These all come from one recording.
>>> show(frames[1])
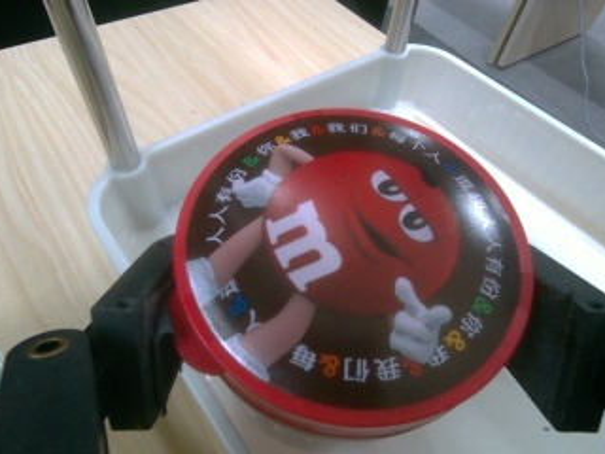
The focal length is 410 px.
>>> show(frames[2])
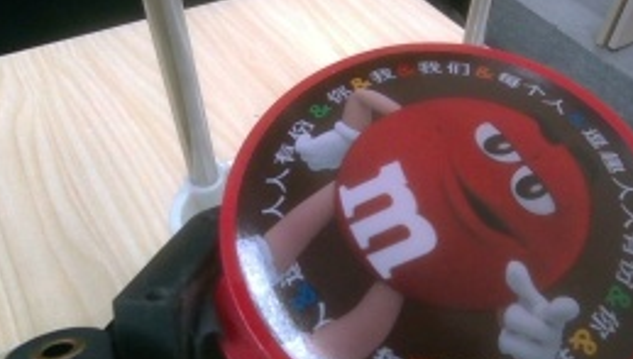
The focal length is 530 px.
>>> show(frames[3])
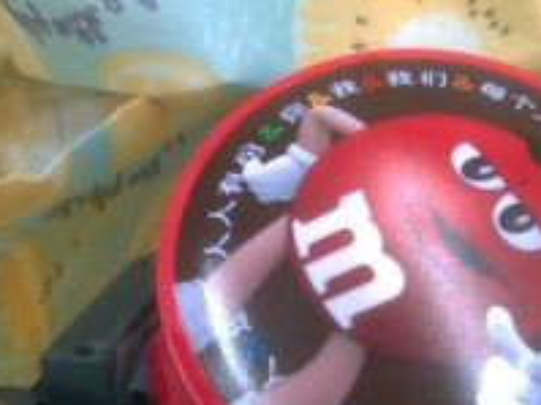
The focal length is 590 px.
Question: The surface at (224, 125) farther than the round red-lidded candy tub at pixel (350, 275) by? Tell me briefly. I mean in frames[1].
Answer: By about 0.144 m.

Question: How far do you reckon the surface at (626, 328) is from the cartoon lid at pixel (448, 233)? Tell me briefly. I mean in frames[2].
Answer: Around 0.027 m.

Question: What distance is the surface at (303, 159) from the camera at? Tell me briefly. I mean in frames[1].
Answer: Somewhere near 0.087 m.

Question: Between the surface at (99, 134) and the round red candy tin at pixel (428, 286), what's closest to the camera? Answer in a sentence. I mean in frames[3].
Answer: Pretty sure it's the round red candy tin at pixel (428, 286).

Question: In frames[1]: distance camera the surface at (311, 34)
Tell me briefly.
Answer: About 0.360 m from the camera.

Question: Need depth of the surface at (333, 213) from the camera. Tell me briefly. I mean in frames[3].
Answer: Maybe 0.066 m.

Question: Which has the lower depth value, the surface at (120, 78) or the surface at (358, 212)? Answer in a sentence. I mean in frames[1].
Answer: It looks like the surface at (358, 212) is nearer.

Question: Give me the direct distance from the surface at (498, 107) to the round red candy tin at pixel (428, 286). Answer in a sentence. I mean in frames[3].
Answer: It's about 0.026 m.

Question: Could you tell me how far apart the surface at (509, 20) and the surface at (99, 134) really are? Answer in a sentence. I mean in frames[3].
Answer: They're about 0.077 m apart.

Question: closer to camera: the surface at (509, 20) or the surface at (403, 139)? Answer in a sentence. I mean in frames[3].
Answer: The nearer one is the surface at (403, 139).

